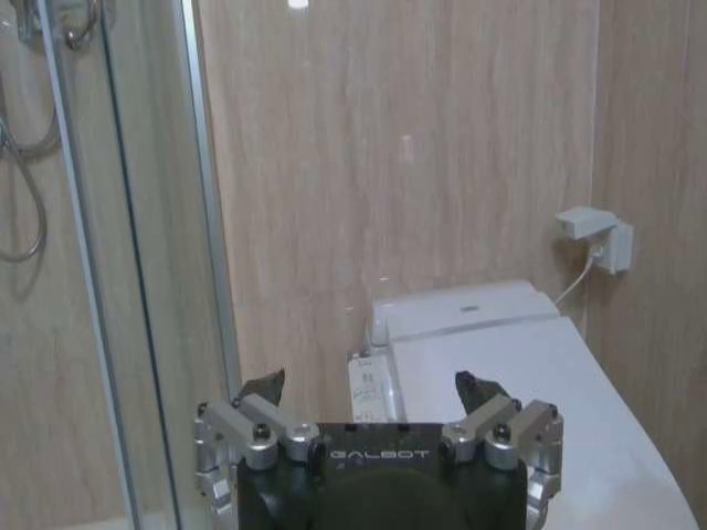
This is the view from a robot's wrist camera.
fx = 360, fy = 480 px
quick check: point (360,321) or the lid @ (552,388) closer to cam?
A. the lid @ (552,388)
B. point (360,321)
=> A
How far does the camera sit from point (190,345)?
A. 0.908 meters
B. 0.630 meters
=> A
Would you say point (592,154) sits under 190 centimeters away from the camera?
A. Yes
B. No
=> A
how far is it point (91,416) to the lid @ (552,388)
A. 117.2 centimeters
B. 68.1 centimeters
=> A
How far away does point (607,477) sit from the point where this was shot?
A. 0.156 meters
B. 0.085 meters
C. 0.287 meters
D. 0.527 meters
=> D
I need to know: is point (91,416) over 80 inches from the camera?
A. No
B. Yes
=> A
